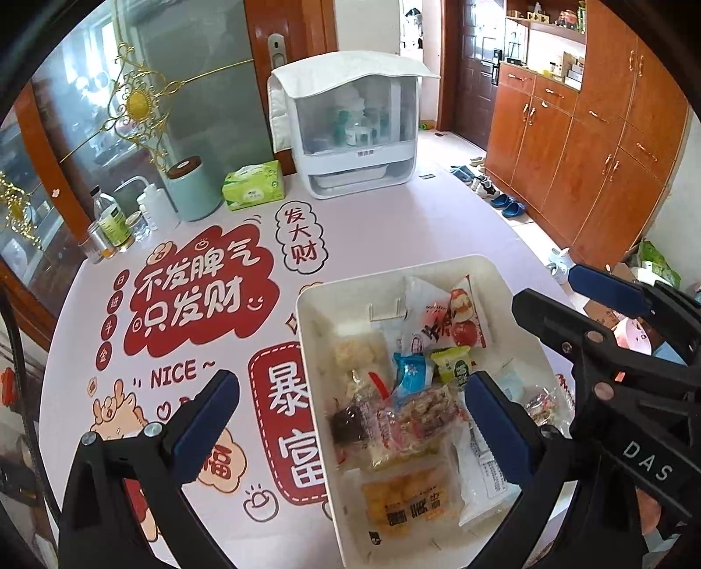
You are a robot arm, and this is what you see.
Prompt: Depth estimate for pixel 335,507, please. [m]
Response: It's 0.164 m away.

Prompt: Of pixel 278,247 and pixel 256,420, which lies nearer to the camera?
Response: Pixel 256,420 is nearer the lens.

Prompt: What's the distance to pixel 449,489 from the camera position? [m]
Response: It's about 0.189 m away.

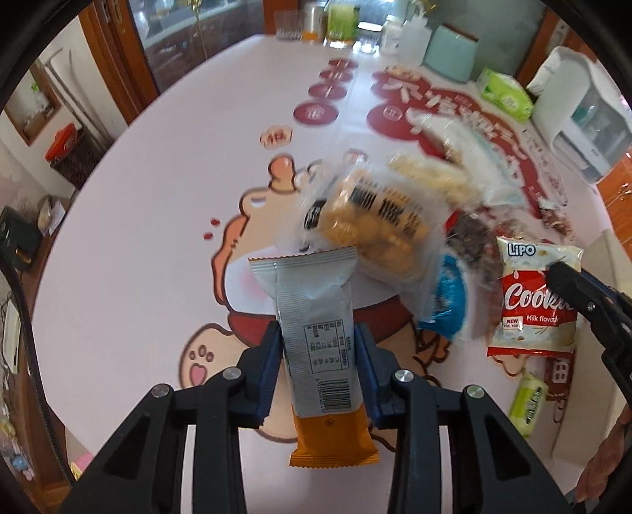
Prompt: Depth estimate for pixel 187,413, please. [m]
Response: It's 0.061 m away.

Prompt: Of pixel 271,87 and pixel 335,476, which lies nearer to the camera?
Response: Pixel 335,476 is nearer the lens.

Prompt: What's the distance to pixel 410,265 from the camera position? [m]
Response: It's about 0.147 m away.

